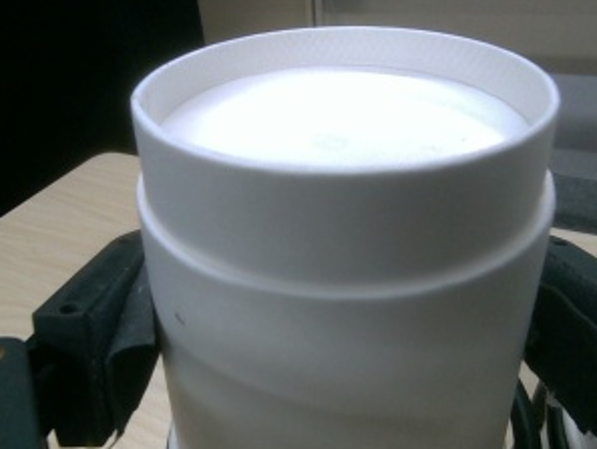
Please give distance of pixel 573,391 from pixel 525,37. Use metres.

1.59 m.

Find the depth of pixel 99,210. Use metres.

0.44 m.

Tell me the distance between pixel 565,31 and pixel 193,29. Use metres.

1.13 m.

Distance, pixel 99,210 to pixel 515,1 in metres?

1.41 m.

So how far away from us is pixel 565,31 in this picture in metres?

1.32 m.

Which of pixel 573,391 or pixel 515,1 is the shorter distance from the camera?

Pixel 573,391.

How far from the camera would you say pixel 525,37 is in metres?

1.38 m.

